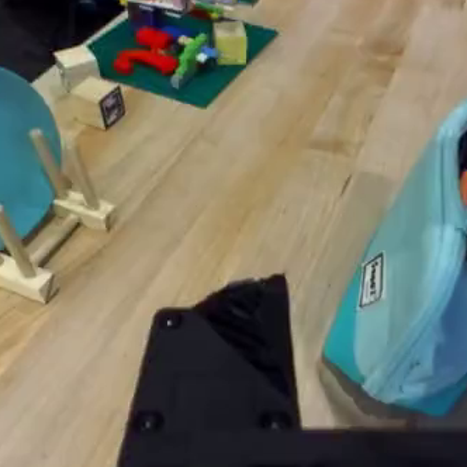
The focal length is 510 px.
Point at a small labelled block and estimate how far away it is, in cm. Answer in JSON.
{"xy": [97, 97], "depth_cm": 42.3}
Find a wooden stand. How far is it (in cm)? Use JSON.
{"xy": [10, 270], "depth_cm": 31.9}
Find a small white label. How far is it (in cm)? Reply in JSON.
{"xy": [373, 270], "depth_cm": 29.9}
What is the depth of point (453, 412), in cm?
28.8
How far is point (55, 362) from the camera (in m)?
0.299
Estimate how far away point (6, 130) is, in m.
0.317
